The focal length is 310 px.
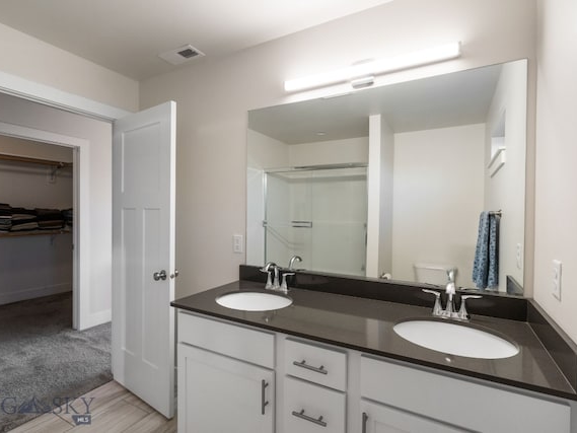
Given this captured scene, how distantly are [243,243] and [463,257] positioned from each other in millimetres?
1233

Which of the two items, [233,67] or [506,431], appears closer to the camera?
[506,431]

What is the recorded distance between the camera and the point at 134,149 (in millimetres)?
2077

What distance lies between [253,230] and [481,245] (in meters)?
1.23

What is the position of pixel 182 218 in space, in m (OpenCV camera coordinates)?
(-0.77, 0.01, 2.26)

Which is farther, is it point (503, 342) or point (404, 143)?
point (404, 143)

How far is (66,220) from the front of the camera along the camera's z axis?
14.9 feet

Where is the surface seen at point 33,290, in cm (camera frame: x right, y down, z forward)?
(-349, 102, 433)

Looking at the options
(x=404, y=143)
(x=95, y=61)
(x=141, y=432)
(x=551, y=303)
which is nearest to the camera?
(x=551, y=303)

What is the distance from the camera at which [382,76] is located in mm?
1505

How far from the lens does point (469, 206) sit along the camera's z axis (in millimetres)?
1332

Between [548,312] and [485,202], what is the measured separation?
0.48 meters

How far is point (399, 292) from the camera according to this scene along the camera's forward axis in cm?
145

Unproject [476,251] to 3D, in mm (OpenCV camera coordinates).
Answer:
(818, 155, 1325)

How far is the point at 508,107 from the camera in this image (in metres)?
1.26

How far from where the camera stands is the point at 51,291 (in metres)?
4.53

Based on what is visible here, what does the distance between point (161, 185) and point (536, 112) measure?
187 cm

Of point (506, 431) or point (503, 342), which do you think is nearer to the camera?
point (506, 431)

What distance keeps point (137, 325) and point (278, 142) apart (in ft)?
4.99

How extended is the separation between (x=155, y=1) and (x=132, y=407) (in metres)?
2.34

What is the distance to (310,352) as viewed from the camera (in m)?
1.11

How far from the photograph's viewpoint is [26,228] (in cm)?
410

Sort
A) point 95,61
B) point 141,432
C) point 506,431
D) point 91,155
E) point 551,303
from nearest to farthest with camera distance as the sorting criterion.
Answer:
point 506,431 → point 551,303 → point 141,432 → point 95,61 → point 91,155
